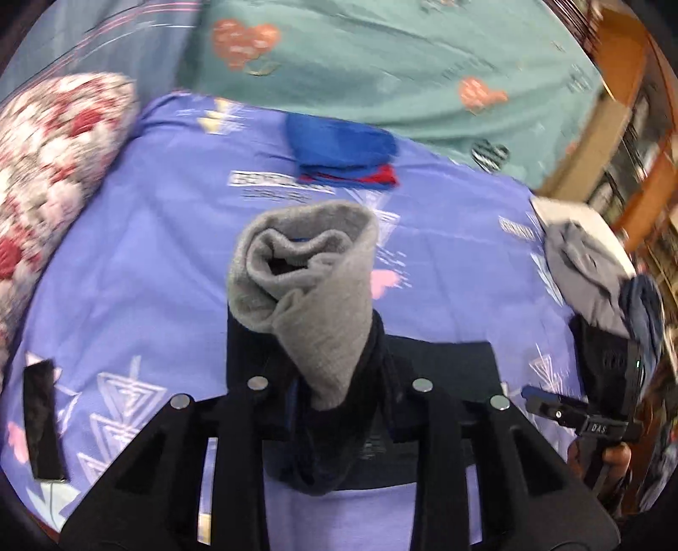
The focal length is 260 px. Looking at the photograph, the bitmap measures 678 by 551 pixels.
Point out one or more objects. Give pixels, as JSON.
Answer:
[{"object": "black phone", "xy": [40, 416]}, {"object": "grey cuff", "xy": [314, 288]}, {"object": "floral bolster", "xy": [47, 170]}]

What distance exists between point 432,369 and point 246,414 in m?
0.281

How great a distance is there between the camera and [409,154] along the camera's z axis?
0.550 m

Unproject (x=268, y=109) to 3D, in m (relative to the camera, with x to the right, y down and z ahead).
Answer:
(-0.162, -0.369, 0.505)

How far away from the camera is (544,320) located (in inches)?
16.44

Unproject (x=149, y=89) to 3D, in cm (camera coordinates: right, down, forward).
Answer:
(-41.4, -39.5, 35.0)

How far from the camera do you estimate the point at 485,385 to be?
0.285 meters

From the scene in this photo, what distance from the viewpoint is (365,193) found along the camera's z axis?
453 mm

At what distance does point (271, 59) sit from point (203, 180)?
0.320 metres

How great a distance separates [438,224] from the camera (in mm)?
476

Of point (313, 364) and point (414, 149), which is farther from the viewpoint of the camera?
point (414, 149)

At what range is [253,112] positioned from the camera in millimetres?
489

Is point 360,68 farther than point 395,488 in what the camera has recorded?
Yes

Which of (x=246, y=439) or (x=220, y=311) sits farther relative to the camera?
(x=220, y=311)

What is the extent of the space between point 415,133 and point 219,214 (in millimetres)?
521

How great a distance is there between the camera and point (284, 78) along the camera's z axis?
459 mm

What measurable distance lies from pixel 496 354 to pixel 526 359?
0.264 ft

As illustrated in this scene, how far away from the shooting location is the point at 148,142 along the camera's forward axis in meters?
0.379
